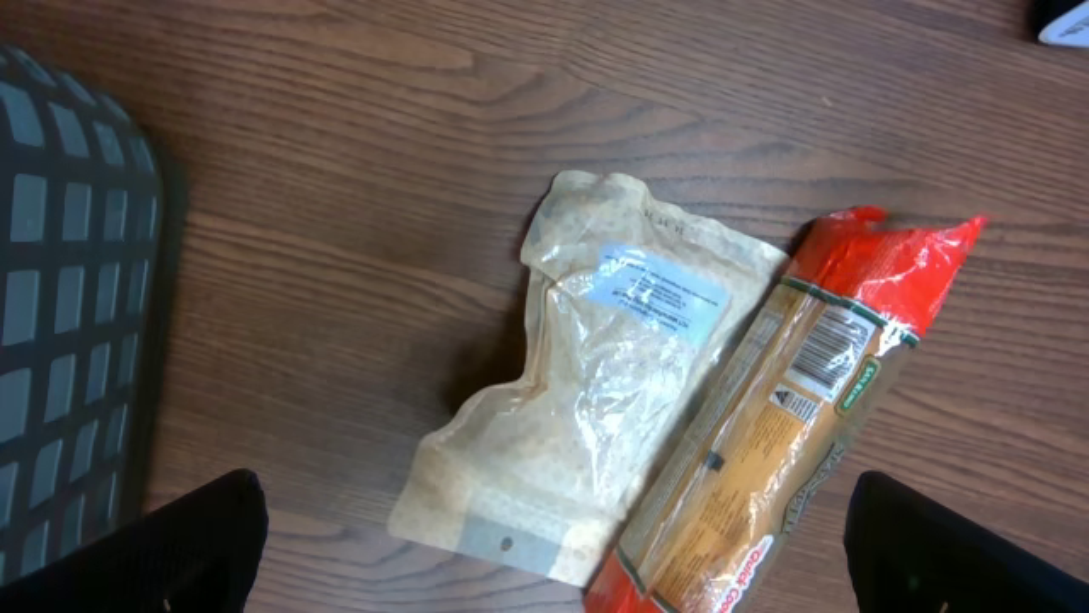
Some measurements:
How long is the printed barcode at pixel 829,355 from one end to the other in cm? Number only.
4.2

